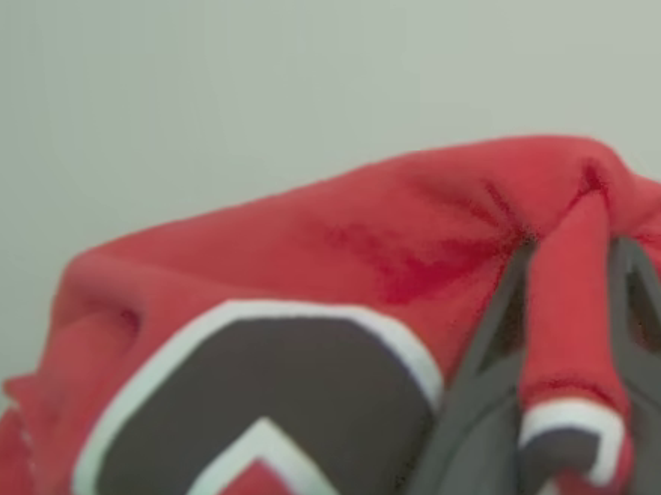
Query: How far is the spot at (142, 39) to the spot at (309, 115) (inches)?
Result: 4.1 in.
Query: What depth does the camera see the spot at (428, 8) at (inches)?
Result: 16.6 in.
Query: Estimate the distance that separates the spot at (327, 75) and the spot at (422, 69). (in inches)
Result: 2.2 in.
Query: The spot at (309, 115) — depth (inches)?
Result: 18.3 in.
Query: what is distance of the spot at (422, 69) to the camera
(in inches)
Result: 17.1 in.
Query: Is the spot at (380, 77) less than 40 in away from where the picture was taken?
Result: Yes.
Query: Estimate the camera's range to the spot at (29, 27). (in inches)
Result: 19.4 in.
